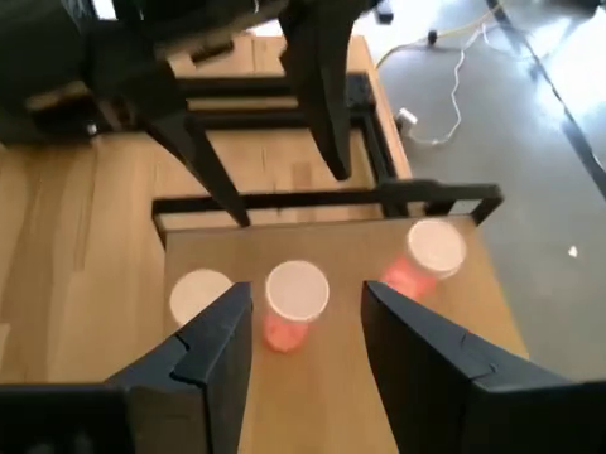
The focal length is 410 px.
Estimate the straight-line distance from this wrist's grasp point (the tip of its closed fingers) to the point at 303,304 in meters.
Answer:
0.06

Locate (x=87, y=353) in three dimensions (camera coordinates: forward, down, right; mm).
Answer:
(333, 108, -183)

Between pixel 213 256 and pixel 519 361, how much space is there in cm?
18.9

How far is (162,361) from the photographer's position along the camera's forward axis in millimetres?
62

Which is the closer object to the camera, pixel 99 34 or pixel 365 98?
pixel 99 34

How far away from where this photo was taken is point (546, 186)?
1654 millimetres

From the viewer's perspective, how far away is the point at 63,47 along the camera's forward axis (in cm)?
14.0

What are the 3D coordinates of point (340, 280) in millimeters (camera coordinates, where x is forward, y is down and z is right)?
(235, 30, 21)

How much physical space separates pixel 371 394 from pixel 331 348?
0.03m

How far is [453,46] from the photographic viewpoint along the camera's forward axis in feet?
6.69

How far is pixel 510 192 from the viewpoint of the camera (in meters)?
1.61

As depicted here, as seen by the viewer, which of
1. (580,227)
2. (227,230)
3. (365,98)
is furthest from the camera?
(580,227)

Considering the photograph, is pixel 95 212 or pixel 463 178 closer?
pixel 95 212

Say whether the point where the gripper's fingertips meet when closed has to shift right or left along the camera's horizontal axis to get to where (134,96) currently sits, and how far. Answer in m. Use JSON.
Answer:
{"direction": "left", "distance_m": 0.071}

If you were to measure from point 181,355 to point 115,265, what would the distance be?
1.148ft

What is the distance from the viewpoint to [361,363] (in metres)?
0.21

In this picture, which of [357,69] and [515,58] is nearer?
[357,69]

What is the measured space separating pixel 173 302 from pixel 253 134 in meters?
0.35

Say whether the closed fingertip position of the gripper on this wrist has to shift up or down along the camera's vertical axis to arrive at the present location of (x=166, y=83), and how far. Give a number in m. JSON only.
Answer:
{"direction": "up", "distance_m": 0.077}

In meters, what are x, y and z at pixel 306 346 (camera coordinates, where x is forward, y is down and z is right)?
(0.212, 0.062, 0.001)

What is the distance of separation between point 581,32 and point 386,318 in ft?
9.11

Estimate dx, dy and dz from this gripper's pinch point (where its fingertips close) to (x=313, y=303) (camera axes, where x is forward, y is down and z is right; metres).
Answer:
(0.057, 0.013, 0.001)

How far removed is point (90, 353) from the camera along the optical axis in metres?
0.33

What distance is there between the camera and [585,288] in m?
1.44

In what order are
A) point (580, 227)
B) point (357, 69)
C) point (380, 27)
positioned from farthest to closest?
point (380, 27)
point (580, 227)
point (357, 69)

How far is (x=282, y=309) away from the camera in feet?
0.54

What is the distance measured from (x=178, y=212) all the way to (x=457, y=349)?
0.17m
